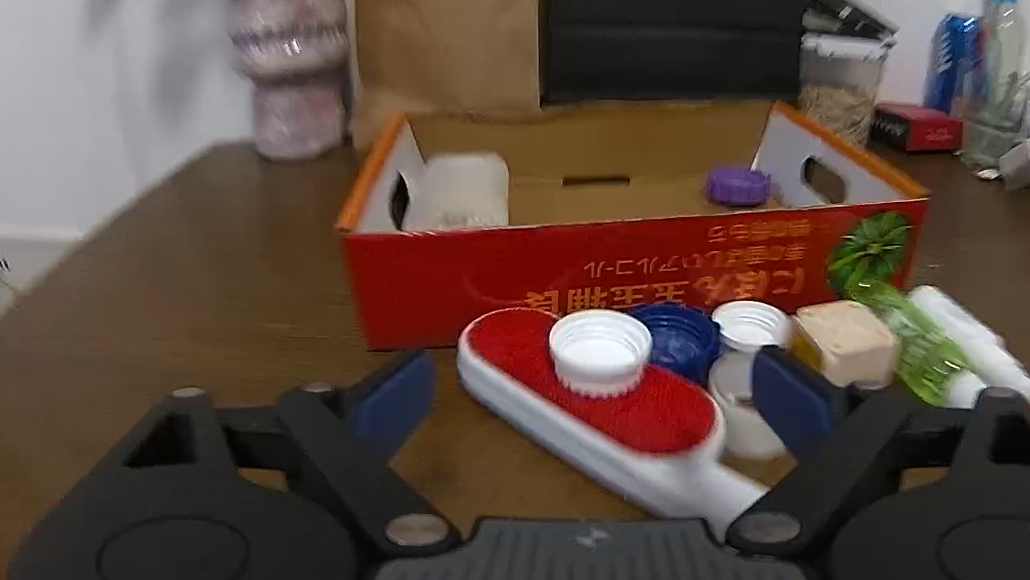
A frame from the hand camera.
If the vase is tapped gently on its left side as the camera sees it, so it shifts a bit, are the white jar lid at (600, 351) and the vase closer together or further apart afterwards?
closer together

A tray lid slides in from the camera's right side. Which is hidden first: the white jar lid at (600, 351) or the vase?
the white jar lid

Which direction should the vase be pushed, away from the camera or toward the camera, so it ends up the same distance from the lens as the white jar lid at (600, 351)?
toward the camera

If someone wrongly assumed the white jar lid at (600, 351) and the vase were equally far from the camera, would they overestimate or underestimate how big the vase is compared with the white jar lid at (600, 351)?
underestimate

